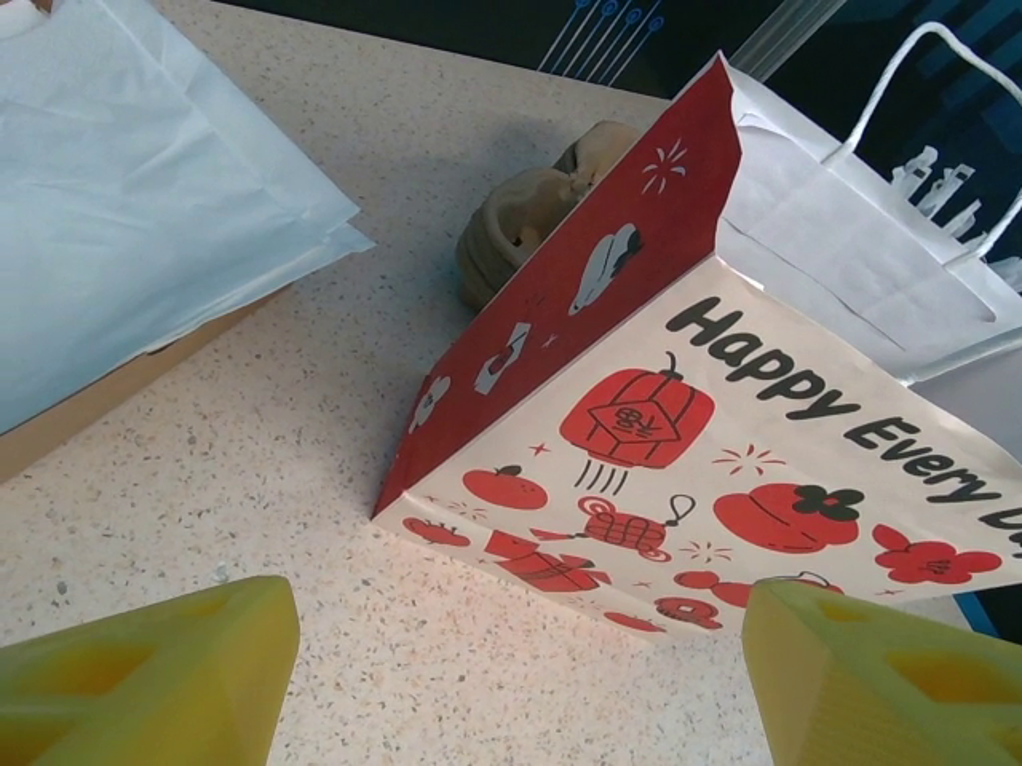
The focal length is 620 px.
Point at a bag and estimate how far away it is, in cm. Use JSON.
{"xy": [641, 442], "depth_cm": 22.7}
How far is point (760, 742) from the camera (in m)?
0.422
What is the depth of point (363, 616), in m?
0.327
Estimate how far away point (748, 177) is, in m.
0.253
